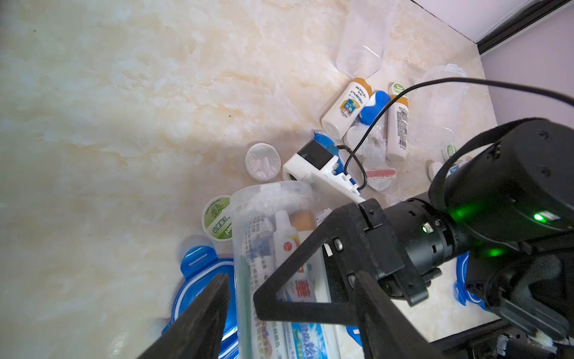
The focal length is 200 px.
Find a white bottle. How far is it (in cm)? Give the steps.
Position in the image: (337, 120)
Endpoints: (336, 100), (357, 115)
Size in the image = sqrt((357 - 336)**2 + (115 - 100)**2) = 26 px
Real size ~ 3.9 cm
Distance from the camera = focal length * real size / size in the image = 200 * 3.9 / 26 = 30.0 cm
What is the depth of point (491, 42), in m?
0.67
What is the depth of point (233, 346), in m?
0.20
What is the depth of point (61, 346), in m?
0.16
